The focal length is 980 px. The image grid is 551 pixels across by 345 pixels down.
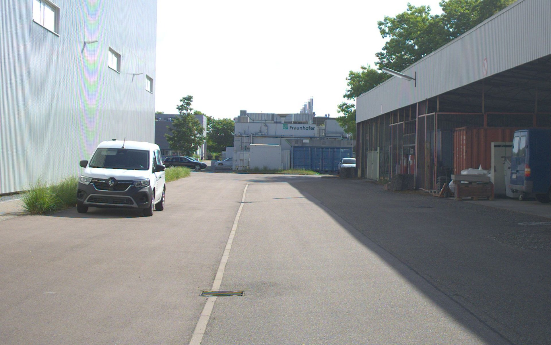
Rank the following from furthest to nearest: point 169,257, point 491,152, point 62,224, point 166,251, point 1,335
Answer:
point 491,152 > point 62,224 > point 166,251 > point 169,257 > point 1,335

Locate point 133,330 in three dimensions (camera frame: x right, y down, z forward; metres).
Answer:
(-1.25, 1.43, 8.78)

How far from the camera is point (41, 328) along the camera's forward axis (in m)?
8.69

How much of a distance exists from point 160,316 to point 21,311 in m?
1.34

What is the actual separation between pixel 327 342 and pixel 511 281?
14.2 ft

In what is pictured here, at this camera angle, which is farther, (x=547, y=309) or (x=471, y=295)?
(x=471, y=295)

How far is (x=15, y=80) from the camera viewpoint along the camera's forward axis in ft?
93.2

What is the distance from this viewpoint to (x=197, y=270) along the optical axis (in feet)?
44.5

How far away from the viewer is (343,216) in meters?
24.7

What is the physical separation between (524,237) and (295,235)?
172 inches

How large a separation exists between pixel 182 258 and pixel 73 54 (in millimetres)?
23337

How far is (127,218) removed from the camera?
22.7 m

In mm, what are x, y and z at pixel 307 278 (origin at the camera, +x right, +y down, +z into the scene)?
(437, 1402, 12710)

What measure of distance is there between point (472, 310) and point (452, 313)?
0.26 metres

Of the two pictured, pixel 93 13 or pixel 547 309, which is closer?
pixel 547 309

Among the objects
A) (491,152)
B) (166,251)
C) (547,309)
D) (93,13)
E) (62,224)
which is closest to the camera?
(547,309)

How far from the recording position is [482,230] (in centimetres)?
2002

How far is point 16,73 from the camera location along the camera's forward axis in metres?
28.6

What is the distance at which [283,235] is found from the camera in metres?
19.4

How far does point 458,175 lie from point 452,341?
31733mm

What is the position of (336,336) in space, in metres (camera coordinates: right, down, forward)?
(0.55, 1.45, 8.57)

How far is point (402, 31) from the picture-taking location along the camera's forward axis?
3135 inches

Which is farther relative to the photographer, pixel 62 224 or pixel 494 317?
pixel 62 224
